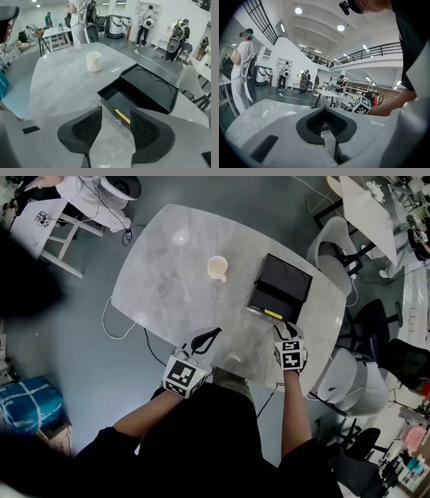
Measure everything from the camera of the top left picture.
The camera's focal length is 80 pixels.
**Question:** Which one is more distant from the lens: the screwdriver near 122,117 or the container near 152,89?
**Answer:** container

**Question:** Which one is more distant from the lens: point 148,47 or the cup near 93,62?
**Answer:** point 148,47

**Question:** Which one is more distant from the lens: point 142,75 or point 124,48?
**Answer:** point 124,48

**Question:** Which one is more distant from the lens: point 168,50 or point 65,35?
**Answer:** point 168,50

**Question:** Which one is more distant from the lens: point 151,57 or point 111,26?
**Answer:** point 111,26

**Question:** how far the screwdriver near 122,117 from point 142,75
(Unit: cm) Just the number.
**Answer:** 21

